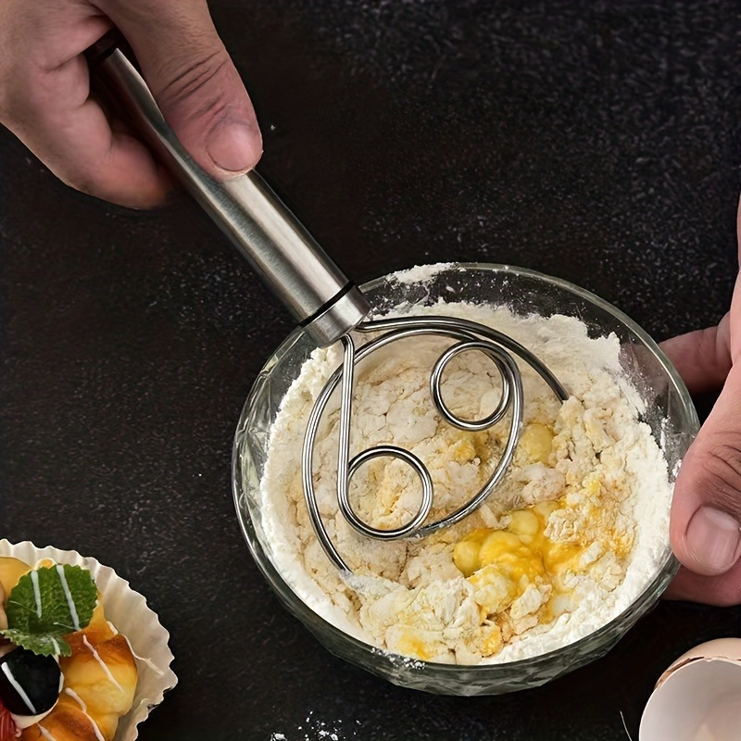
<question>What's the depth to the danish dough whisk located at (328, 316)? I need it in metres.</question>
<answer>0.536 metres.</answer>
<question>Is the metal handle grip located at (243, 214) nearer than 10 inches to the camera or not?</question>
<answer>No.</answer>
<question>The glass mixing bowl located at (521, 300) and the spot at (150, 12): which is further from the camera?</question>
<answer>The glass mixing bowl located at (521, 300).</answer>
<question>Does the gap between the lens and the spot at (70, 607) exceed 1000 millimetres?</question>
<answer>No.</answer>
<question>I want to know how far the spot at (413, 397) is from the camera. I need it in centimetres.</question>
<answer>60.4 centimetres.</answer>
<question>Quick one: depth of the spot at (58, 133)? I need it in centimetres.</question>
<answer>54.8 centimetres.</answer>
